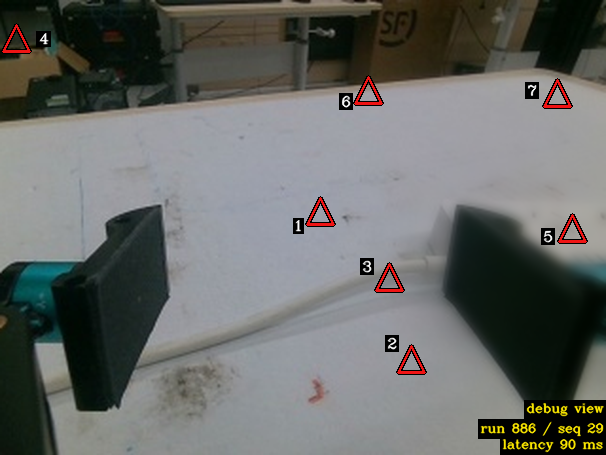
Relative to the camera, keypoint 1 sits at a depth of 0.30 m.
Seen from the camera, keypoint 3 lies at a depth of 0.24 m.
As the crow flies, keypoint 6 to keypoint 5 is 0.34 m.
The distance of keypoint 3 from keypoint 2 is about 0.06 m.
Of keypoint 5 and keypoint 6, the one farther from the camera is keypoint 6.
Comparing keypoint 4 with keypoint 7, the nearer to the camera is keypoint 7.
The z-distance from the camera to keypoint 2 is 0.20 m.
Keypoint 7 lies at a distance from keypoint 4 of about 2.99 m.
